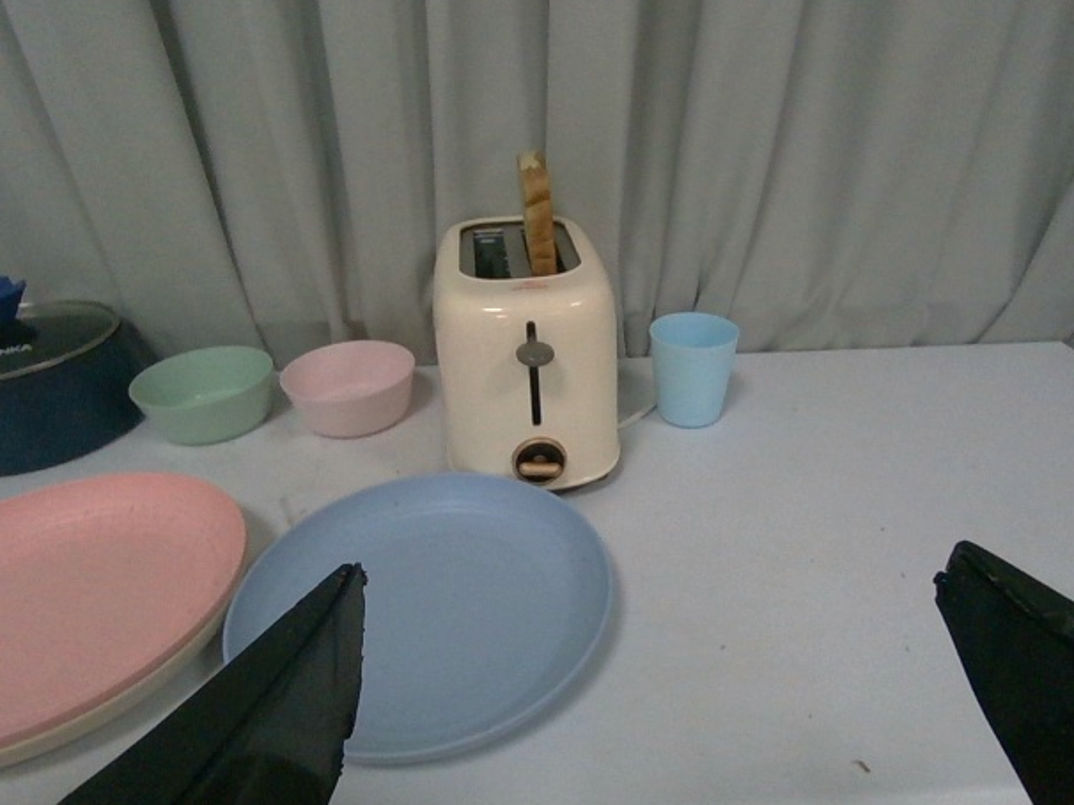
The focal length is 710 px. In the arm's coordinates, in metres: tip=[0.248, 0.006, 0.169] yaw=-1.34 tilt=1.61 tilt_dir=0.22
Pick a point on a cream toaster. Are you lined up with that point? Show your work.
Cream toaster: pixel (525, 339)
Where the gripper would land if lowered vertically: below the picture
Offset right in the picture ≈ -0.038 m
Offset up in the picture ≈ 0.361 m
Picture right, in the arm's axes = (cos(yaw), sin(yaw)) = (cos(-1.34), sin(-1.34)) = (0.229, -0.973)
Picture up, in the arm's axes = (-sin(yaw), cos(yaw)) = (0.973, 0.229)
Move = offset right × picture right + offset up × picture up = -0.038 × (0.229, -0.973) + 0.361 × (0.973, 0.229) = (0.343, 0.120) m
New position = tip + move = (0.248, 0.006) + (0.343, 0.120) = (0.591, 0.126) m
Length of the move = √(0.343² + 0.120²) = 0.363 m
Lined up (within 0.02 m)? 0.363 ≥ 0.02, so no
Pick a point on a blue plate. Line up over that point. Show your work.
Blue plate: pixel (490, 578)
Where the gripper would land if lowered vertically: below the picture
Offset right in the picture ≈ -0.065 m
Offset up in the picture ≈ 0.286 m
Picture right, in the arm's axes = (cos(yaw), sin(yaw)) = (cos(-1.34), sin(-1.34)) = (0.229, -0.973)
Picture up, in the arm's axes = (-sin(yaw), cos(yaw)) = (0.973, 0.229)
Move = offset right × picture right + offset up × picture up = -0.065 × (0.229, -0.973) + 0.286 × (0.973, 0.229) = (0.263, 0.129) m
New position = tip + move = (0.248, 0.006) + (0.263, 0.129) = (0.511, 0.135) m
Length of the move = √(0.263² + 0.129²) = 0.293 m
Lined up already (within 0.02 m)? 0.293 ≥ 0.02, so no
